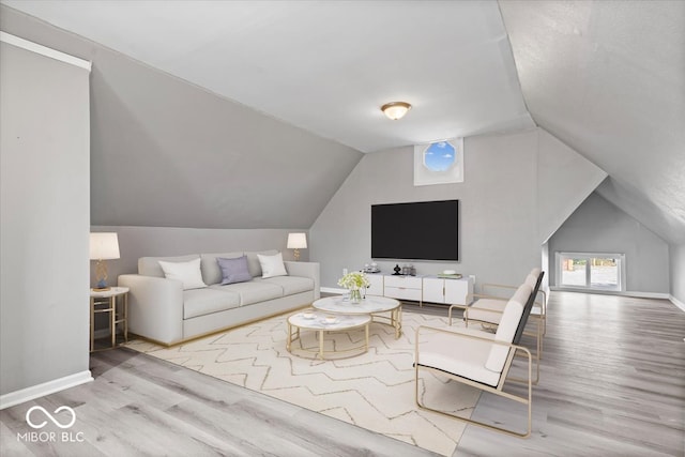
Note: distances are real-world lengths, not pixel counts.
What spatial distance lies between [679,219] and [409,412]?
4.19 metres

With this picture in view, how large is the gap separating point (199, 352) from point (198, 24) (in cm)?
303

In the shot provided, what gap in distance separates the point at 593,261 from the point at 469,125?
15.1 ft

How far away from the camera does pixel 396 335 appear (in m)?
4.17

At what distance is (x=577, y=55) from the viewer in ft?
7.71

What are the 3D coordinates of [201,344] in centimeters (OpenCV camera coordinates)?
(-157, 129, 394)

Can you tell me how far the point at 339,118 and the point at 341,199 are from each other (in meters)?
2.52

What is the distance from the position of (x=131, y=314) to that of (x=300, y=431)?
9.61ft

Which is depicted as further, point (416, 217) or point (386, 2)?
point (416, 217)

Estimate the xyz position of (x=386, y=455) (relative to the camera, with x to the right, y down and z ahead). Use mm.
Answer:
(248, 1267, 1972)

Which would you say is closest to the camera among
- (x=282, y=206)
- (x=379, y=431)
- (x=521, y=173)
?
(x=379, y=431)

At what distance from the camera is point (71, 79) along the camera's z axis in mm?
2926

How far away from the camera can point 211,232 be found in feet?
19.1

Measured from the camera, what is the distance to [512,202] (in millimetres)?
5559

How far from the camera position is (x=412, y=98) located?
13.9 feet

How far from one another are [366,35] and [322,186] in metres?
4.11

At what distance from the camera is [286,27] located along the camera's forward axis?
2738mm

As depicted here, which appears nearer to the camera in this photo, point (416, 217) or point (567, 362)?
point (567, 362)

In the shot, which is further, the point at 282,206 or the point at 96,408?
the point at 282,206

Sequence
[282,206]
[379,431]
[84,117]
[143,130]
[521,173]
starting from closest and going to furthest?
[379,431]
[84,117]
[143,130]
[521,173]
[282,206]

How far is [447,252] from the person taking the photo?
19.9ft

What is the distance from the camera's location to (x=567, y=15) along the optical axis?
203 cm

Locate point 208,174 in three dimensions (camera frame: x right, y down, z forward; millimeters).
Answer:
(-1880, -749, 4941)
